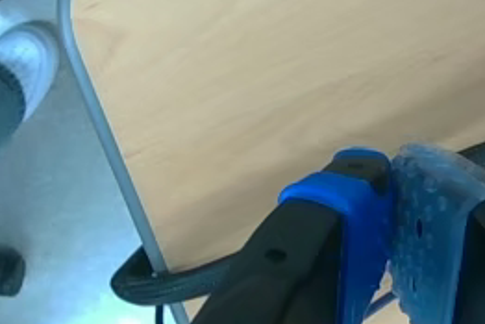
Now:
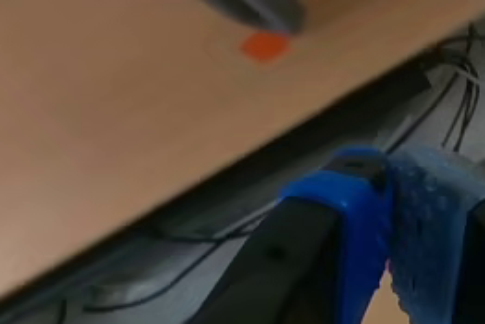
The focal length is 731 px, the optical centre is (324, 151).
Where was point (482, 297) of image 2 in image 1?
on the gripper
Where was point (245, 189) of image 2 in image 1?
out of view
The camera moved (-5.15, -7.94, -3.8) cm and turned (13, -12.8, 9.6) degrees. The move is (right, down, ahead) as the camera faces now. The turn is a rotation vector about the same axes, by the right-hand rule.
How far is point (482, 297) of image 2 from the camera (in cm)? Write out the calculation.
Same point in image 1: it moves with the camera, so can't triangulate
Estimated depth ≈ 9.8 cm
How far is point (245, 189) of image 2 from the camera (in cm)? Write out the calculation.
Same point in image 1: out of view, so can't triangulate
Estimated depth ≈ 60.9 cm
